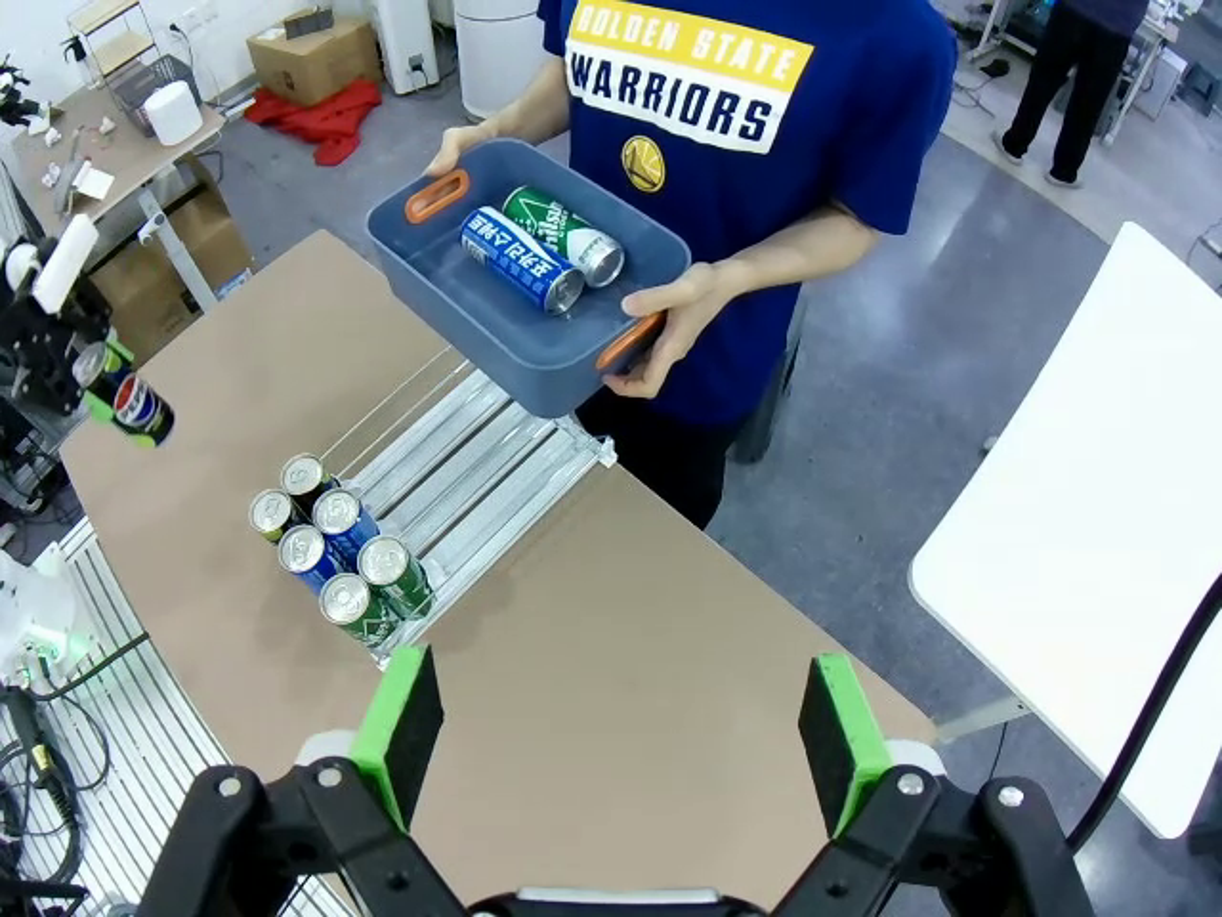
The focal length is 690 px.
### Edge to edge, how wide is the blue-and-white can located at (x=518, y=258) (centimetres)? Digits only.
4.9

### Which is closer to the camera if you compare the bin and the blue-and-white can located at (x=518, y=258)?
bin

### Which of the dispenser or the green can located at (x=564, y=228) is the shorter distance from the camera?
green can

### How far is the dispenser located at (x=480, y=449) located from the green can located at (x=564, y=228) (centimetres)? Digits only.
32.3

